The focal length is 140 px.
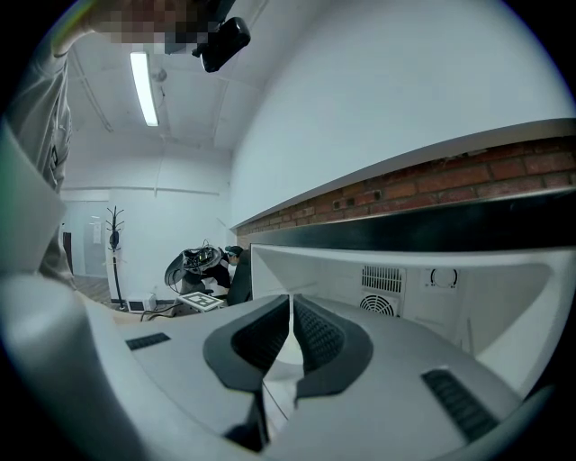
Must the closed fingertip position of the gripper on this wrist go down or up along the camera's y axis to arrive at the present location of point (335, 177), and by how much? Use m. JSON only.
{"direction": "up", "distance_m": 0.233}

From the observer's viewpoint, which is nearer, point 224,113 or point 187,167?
point 224,113

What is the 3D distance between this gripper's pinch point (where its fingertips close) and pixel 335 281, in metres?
0.285

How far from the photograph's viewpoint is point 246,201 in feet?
4.738

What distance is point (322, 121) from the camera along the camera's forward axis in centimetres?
47.6

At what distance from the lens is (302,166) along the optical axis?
1.950ft

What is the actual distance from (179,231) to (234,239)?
3.435 feet

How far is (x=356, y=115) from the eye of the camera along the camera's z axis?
1.129ft

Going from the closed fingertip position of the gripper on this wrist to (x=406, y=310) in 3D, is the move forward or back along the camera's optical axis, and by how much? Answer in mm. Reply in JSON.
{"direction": "forward", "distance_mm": 78}

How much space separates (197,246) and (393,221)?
2833 millimetres

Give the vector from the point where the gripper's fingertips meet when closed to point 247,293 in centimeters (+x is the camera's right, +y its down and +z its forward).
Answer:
(-38.5, 54.5, 105.9)

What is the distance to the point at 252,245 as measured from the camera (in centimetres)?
28.4

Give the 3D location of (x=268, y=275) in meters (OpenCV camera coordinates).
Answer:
(-0.050, 0.105, 0.304)

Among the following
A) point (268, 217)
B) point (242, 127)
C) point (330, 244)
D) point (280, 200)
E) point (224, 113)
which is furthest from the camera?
point (242, 127)

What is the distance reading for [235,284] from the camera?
4.511ft

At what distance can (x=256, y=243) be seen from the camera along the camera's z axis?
0.833 ft

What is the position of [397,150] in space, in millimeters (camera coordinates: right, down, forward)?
(271, -200, 263)

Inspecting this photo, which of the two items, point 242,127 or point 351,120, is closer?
point 351,120

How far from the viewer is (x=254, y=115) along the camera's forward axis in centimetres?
138.5

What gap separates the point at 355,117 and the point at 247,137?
67.48 inches

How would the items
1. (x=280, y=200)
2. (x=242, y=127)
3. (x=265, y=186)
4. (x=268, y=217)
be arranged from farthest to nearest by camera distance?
(x=242, y=127) > (x=268, y=217) > (x=265, y=186) > (x=280, y=200)

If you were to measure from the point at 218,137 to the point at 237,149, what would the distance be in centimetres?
49.7

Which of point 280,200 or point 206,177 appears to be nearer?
point 280,200

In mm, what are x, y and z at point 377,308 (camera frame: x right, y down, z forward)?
(183, 165, 233)

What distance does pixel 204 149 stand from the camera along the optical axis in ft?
7.586

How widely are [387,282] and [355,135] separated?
0.427 meters

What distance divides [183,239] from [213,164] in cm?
161.0
